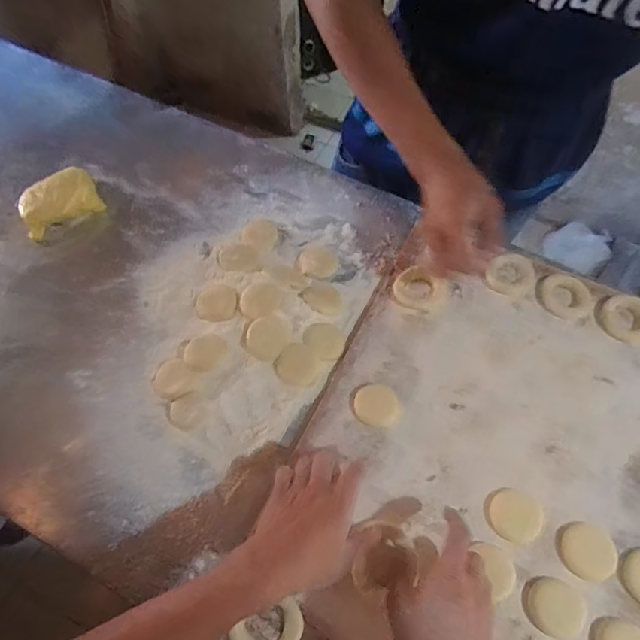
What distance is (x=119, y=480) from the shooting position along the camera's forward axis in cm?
48.9

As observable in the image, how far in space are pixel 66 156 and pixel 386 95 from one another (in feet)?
1.743

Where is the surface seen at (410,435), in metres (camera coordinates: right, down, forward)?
(0.104, 0.134, 0.512)

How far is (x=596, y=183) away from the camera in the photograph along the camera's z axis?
169.9cm

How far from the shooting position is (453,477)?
1.596ft

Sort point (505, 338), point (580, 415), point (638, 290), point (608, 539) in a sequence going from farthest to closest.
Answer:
point (638, 290) > point (505, 338) > point (580, 415) > point (608, 539)

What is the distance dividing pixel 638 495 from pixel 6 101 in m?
1.087

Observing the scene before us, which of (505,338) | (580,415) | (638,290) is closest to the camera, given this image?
(580,415)

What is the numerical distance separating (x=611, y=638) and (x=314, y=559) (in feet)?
0.983

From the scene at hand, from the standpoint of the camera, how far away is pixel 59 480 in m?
0.489

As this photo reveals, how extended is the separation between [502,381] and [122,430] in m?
0.454

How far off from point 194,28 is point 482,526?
1.937 metres

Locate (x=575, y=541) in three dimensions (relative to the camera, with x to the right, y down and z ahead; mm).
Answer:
(262, 228, 450)

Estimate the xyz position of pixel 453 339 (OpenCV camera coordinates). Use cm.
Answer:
(16.7, 2.6, 57.1)

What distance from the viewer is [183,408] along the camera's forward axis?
523mm

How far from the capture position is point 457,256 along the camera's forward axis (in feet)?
1.791

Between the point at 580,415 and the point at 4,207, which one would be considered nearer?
the point at 580,415

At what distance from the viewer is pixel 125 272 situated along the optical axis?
648mm

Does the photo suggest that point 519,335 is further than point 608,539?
Yes

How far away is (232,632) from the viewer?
1.338 ft

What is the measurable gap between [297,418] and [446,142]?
36.7 centimetres

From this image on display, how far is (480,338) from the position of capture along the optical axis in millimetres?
573

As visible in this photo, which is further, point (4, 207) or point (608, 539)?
point (4, 207)
